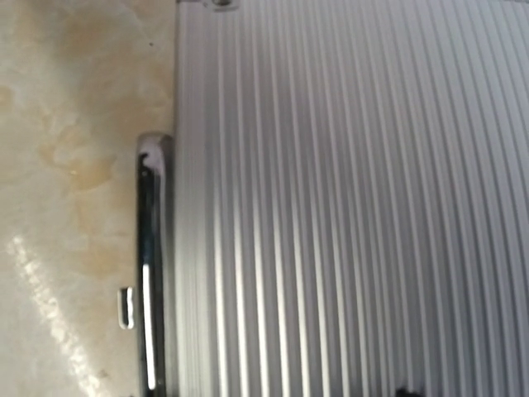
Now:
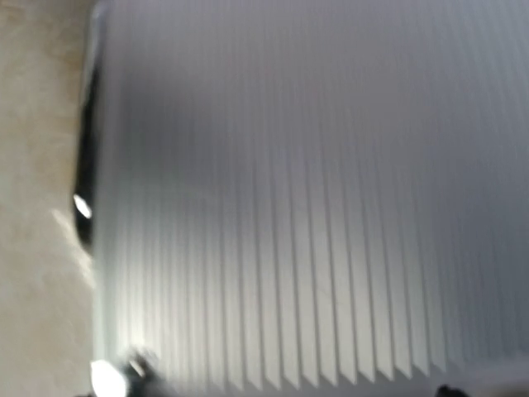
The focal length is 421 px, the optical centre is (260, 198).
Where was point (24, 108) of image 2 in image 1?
[20, 228]
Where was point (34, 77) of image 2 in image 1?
[31, 185]
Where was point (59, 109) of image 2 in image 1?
[68, 237]
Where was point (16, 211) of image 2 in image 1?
[20, 366]
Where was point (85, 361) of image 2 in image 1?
out of view
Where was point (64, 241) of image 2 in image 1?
out of view
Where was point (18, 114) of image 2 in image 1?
[13, 235]
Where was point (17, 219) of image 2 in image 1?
[22, 377]
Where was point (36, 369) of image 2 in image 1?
out of view
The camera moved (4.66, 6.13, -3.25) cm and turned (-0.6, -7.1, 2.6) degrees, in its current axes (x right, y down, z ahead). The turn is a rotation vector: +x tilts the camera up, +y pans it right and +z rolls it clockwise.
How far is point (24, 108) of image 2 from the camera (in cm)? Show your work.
Same point in image 1: (20, 228)
Lens distortion: too large to triangulate
Depth by eye ≈ 20.0 cm
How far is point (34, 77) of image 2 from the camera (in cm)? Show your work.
Same point in image 1: (31, 185)
Lens distortion: too large to triangulate
Depth by eye ≈ 20.4 cm
